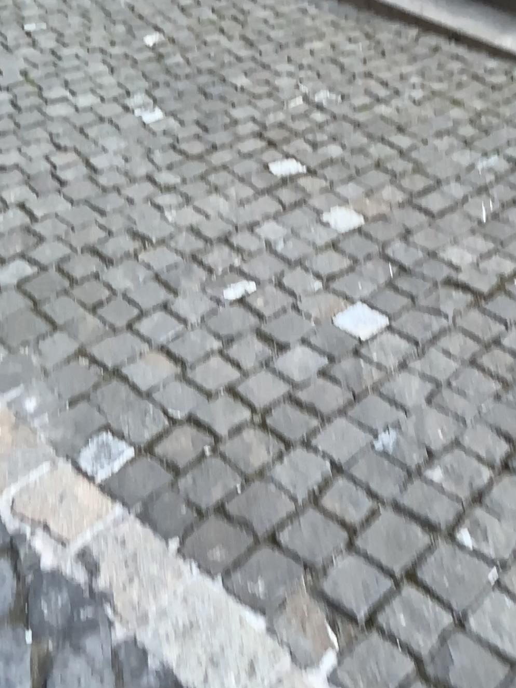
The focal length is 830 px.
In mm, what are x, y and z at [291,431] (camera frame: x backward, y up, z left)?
(-1723, -182, -70)

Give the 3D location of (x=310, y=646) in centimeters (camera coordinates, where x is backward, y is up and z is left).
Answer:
(-135, -49, -9)

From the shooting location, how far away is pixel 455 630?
136 cm

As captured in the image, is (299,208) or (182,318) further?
(299,208)

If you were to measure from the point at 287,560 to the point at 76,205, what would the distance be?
55.0 inches

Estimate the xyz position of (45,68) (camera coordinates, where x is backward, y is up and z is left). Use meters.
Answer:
(-3.28, 1.07, 0.83)

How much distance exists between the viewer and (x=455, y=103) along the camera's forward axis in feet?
9.61

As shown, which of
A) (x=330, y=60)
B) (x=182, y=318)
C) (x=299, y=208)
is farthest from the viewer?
(x=330, y=60)

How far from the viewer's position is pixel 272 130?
280cm

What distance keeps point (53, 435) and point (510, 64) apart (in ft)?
7.74

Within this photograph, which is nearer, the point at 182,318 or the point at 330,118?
the point at 182,318

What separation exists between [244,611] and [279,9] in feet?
10.1

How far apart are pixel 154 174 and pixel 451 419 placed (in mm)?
1319

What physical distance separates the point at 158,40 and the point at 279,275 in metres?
1.77

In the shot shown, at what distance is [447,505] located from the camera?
1.55 m

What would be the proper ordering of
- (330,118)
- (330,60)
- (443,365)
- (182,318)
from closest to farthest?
(443,365) < (182,318) < (330,118) < (330,60)

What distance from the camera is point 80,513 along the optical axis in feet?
5.24

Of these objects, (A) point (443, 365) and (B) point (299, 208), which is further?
(B) point (299, 208)

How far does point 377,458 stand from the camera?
1.65 meters

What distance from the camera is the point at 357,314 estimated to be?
201 centimetres

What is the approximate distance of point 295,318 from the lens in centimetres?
201

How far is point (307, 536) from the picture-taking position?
59.6 inches

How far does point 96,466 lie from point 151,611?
1.20ft
